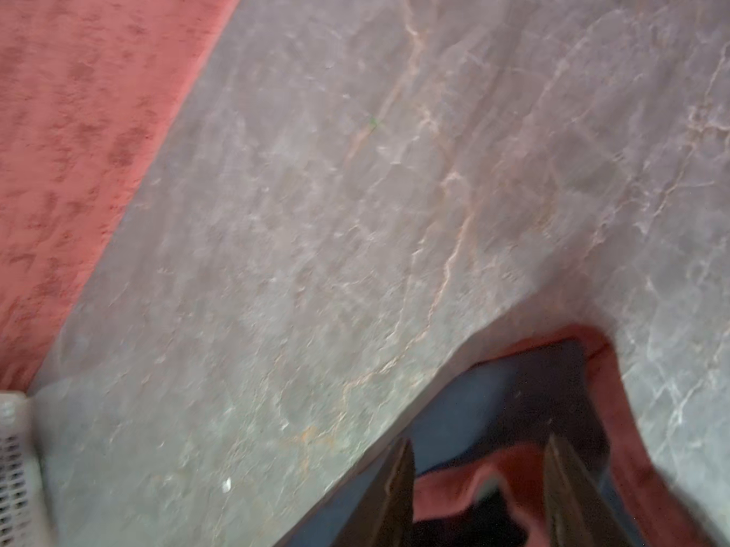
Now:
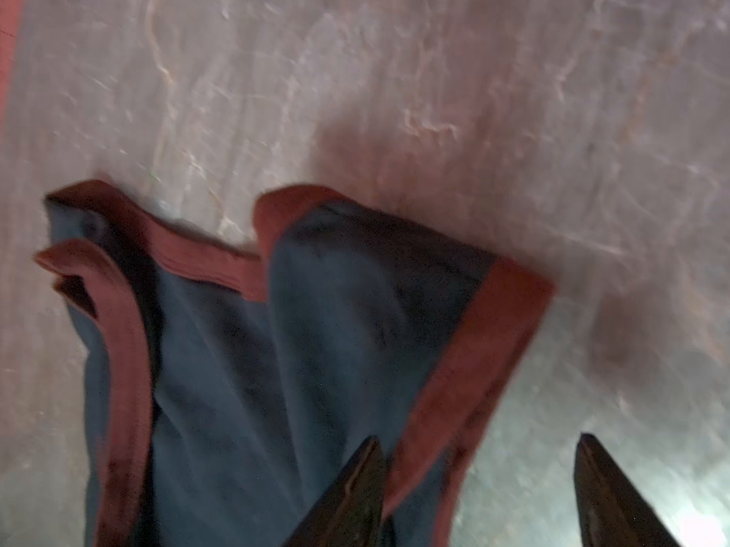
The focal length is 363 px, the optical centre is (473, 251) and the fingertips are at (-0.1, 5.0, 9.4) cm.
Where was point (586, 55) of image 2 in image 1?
out of view
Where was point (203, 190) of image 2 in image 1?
[432, 143]
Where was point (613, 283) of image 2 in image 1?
out of view
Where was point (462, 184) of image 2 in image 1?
out of view
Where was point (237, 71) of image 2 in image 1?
[498, 45]
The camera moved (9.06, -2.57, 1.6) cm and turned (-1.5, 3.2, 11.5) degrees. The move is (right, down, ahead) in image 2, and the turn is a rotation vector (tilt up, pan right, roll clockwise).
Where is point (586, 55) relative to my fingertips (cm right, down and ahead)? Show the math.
Match in image 1: out of view, so can't triangulate
Depth: about 10.6 cm
Right of the camera: about 3.3 cm
Down from the camera: about -5.4 cm
Offset = (right, down, depth) - fingertips = (3.3, -5.4, 10.6) - (-0.1, 5.0, 9.4) = (3.4, -10.4, 1.2) cm
Between the fingers? no
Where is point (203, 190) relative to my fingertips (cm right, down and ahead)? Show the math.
Match in image 1: (432, 143)
Lens distortion: small
Without the rotation = (432, 143) rotated by (1.5, -3.2, -11.5) degrees = (389, 144)
Disparity in x = 389 - 203 = 186 px
Pixels from centre = 389 - 473 = -84 px
Depth = (focal length * move right - pixels from centre * move ahead) / disparity = (363 * 9.06 - (-84) * 1.6) / 186 = (3288.78 - (-134.4)) / 186 = 3423.18 / 186 = 18.4 cm
Right of the camera: about -13.7 cm
Down from the camera: about -2.9 cm
Offset = (right, down, depth) - fingertips = (-13.7, -2.9, 18.4) - (-0.1, 5.0, 9.4) = (-13.6, -7.9, 9.0) cm
Between the fingers? no
